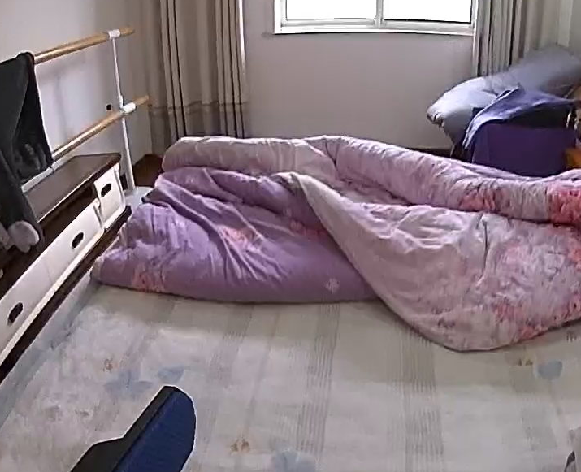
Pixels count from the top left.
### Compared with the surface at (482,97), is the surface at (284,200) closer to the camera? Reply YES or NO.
YES

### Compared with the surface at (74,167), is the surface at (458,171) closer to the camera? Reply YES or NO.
YES

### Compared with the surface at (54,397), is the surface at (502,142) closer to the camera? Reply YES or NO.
NO

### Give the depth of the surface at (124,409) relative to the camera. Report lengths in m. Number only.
0.97

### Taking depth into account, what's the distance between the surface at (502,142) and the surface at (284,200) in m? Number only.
1.42

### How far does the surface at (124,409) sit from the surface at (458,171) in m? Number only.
1.17

